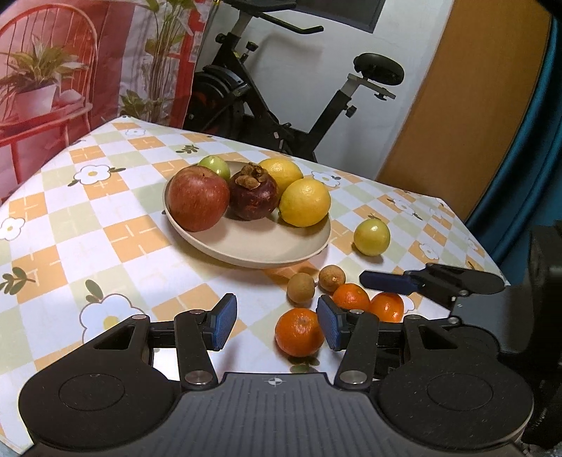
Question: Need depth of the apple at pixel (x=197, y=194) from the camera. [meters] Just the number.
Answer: 0.221

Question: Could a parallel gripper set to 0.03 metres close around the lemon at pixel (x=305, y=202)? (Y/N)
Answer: N

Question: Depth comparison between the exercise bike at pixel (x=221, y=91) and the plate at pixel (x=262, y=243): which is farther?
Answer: exercise bike

